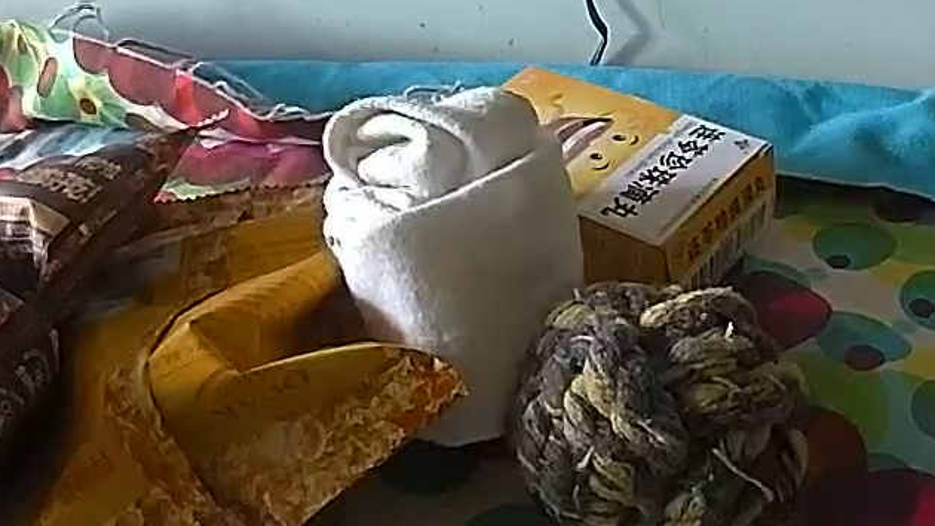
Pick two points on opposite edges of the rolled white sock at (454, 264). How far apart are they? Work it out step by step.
Physical size ≈ 7.1 cm
Endpoints: (439, 100), (472, 441)
Size in pixels = sqrt((472 - 439)^2 + (441 - 100)^2) = 343 px
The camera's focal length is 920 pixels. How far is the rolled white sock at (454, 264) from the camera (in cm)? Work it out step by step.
Distance from the camera = focal length * physical size / size in pixels = 920 * 7.1 / 343 = 19.0 cm
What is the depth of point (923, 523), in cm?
18.1
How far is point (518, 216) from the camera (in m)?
0.183
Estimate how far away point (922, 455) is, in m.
0.195
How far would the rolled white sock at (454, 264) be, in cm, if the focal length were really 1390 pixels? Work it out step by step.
Distance from the camera = focal length * physical size / size in pixels = 1390 * 7.1 / 343 = 28.8 cm
